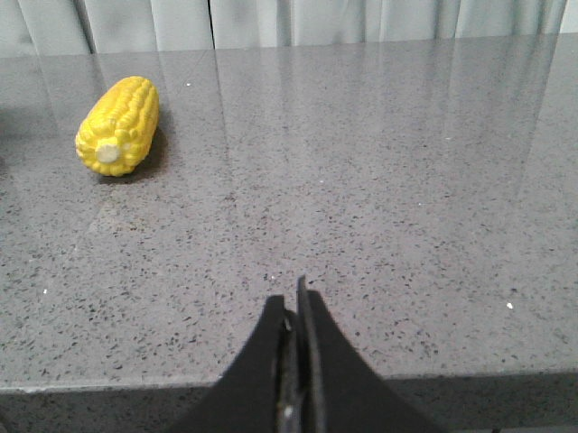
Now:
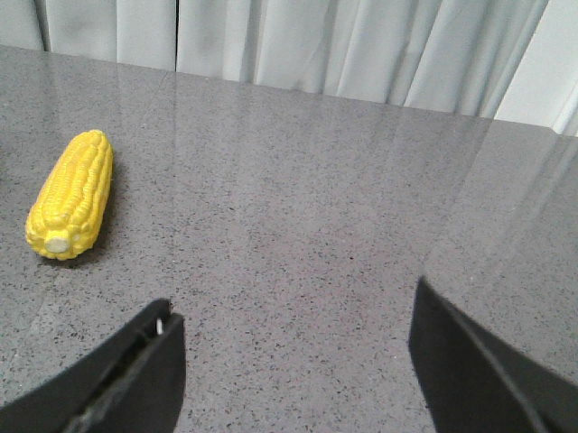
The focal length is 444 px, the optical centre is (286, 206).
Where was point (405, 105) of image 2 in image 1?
[456, 36]
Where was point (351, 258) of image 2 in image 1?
[425, 146]
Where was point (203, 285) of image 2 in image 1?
[264, 182]
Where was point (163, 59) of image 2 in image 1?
[200, 42]
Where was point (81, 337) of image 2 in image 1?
[141, 230]
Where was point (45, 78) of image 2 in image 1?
[93, 69]
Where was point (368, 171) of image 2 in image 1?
[428, 85]
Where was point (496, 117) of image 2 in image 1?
[561, 31]
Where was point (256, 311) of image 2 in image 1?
[324, 195]
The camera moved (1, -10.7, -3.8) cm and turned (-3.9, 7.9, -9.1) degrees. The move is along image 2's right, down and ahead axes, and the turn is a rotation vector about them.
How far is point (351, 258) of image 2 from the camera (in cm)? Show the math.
Match in image 1: (425, 146)
Lens distortion: small
Without the rotation = (425, 146) rotated by (3.9, -7.9, 9.1) degrees = (371, 135)
Parallax in y = 135 - 258 = -123 px
Pixels from centre = 135 - 206 = -71 px
Depth = (focal length * move down - pixels from centre * move ahead) / parallax = (444 * (-10.7) - (-71) * (-3.8)) / (-123) = (-4750.8 - 269.8) / (-123) = -5020.6 / (-123) = 40.8 cm
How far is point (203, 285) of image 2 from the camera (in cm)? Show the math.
Match in image 1: (264, 182)
Lens distortion: small
Without the rotation = (264, 182) rotated by (3.9, -7.9, 9.1) degrees = (208, 143)
Parallax in y = 143 - 285 = -142 px
Pixels from centre = 143 - 206 = -63 px
Depth = (focal length * move down - pixels from centre * move ahead) / parallax = (444 * (-10.7) - (-63) * (-3.8)) / (-142) = (-4750.8 - 239.4) / (-142) = -4990.2 / (-142) = 35.1 cm
